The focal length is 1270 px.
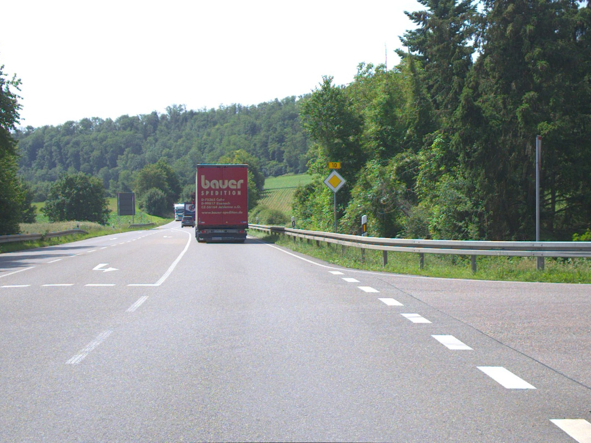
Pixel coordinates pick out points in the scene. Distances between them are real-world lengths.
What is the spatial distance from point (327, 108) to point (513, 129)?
26.7 m

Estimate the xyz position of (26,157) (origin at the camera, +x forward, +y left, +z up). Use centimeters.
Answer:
(7612, 1619, 386)

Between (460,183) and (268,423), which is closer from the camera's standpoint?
(268,423)

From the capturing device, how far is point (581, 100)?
43632mm

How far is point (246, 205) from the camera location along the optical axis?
6261 cm

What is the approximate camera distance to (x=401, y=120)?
67.0 meters

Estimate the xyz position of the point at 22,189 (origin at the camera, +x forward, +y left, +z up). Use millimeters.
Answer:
(74885, 16164, 1911)

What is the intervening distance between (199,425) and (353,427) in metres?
1.04

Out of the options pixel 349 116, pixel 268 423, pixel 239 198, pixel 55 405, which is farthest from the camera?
pixel 349 116

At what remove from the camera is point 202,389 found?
34.0 ft

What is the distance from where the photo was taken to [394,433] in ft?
27.4

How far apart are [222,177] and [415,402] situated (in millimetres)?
53059

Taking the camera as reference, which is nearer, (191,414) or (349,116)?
(191,414)

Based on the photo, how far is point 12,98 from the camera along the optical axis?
2459 inches

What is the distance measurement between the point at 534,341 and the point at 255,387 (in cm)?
495

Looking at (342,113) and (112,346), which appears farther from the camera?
(342,113)

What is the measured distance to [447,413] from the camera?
9152mm

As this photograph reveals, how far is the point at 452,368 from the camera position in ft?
38.6

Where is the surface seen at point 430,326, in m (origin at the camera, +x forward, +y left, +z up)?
(15.85, -1.69, -1.31)

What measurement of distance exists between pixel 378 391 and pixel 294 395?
69 cm

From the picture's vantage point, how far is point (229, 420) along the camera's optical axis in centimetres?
874

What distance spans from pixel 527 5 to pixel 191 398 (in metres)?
34.3

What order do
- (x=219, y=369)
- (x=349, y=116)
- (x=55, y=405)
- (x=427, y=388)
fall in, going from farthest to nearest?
(x=349, y=116) → (x=219, y=369) → (x=427, y=388) → (x=55, y=405)
